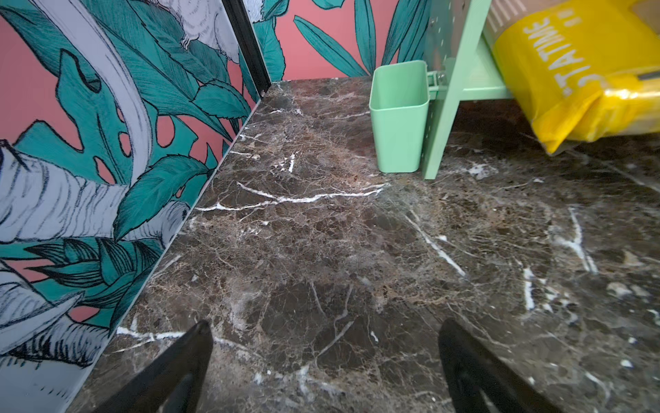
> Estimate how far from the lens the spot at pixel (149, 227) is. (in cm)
35.5
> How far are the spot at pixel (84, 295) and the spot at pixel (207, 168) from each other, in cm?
24.9
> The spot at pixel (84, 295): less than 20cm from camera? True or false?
False
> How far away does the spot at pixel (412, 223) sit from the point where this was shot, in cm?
27.8
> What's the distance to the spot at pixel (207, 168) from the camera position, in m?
0.458
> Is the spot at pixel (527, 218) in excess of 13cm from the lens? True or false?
True
